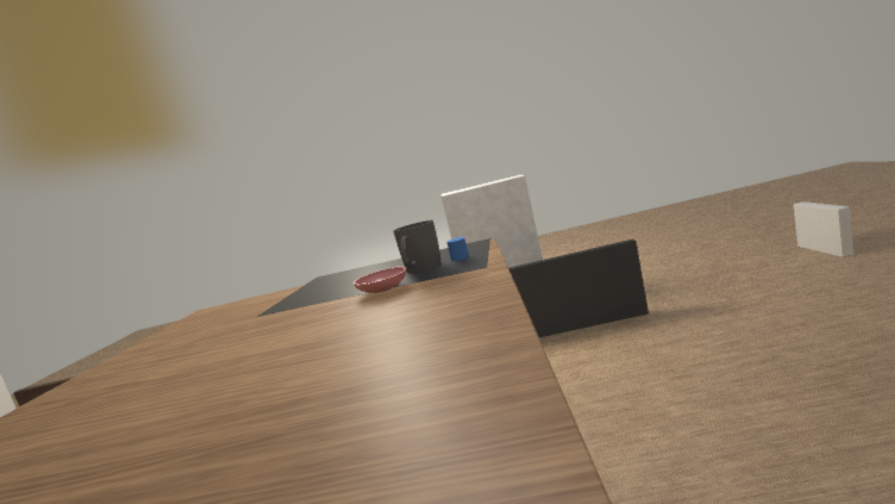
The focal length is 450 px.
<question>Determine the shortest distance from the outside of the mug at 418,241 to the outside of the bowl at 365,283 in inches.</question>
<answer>approximately 0.4in</answer>
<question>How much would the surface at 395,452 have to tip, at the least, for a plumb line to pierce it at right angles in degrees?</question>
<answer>approximately 0 degrees</answer>
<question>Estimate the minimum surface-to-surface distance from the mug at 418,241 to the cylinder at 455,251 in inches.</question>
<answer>approximately 0.7in</answer>
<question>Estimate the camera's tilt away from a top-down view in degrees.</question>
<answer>approximately 80 degrees</answer>
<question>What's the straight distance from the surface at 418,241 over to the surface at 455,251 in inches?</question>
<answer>approximately 3.5in</answer>
